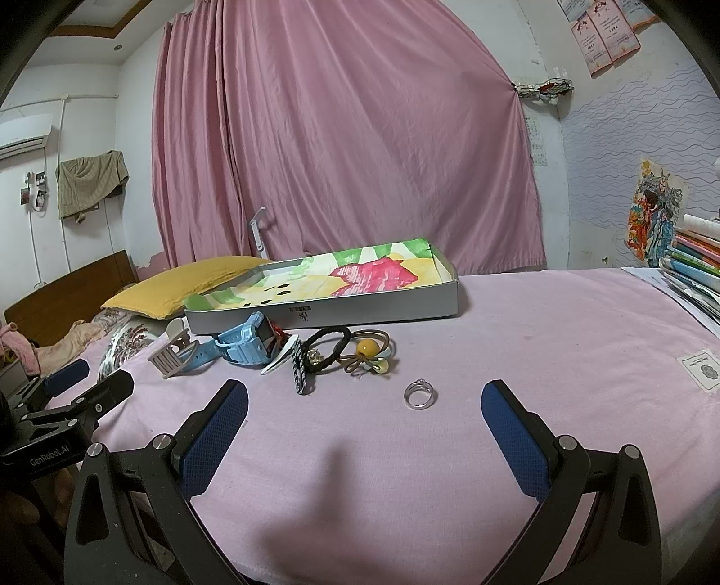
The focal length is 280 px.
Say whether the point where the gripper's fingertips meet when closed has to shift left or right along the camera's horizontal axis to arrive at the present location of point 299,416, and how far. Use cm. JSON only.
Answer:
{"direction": "left", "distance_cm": 4.4}

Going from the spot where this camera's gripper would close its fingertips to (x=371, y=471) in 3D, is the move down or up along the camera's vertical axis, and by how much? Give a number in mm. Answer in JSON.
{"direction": "down", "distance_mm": 53}

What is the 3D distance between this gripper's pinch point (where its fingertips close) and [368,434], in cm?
4.9

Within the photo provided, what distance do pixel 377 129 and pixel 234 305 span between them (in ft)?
3.829

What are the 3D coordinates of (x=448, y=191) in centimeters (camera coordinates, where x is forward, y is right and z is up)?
(120.9, 41.6, 54.1)

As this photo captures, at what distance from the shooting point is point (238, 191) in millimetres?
1410

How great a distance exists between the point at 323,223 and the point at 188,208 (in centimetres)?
102.0

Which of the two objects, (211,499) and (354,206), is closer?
(211,499)

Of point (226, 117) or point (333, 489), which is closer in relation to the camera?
point (333, 489)

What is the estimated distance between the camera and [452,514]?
95mm

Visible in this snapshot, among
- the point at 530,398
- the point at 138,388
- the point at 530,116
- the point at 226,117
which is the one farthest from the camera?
the point at 226,117

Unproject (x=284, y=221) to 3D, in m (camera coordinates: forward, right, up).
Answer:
(1.507, -0.446, 0.476)

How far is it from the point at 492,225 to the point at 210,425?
4.637ft

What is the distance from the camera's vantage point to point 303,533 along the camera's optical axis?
0.094m

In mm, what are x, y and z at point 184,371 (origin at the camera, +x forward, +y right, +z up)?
(240, -185, -71)

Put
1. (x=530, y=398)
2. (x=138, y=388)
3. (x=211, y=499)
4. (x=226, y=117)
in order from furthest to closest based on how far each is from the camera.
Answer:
(x=226, y=117)
(x=138, y=388)
(x=530, y=398)
(x=211, y=499)

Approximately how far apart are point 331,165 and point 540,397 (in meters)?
1.412

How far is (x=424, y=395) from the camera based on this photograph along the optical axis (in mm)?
179

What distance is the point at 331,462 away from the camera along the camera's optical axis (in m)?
0.136

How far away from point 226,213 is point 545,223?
1.857 meters

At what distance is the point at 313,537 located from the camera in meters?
0.092

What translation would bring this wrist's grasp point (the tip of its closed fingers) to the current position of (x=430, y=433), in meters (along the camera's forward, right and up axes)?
(0.017, 0.039, -0.040)

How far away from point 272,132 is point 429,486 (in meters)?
1.659

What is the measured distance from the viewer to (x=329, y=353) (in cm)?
24.9

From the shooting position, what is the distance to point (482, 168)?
1.133 m

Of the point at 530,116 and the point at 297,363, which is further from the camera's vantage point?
the point at 530,116

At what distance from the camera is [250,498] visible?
0.113 m
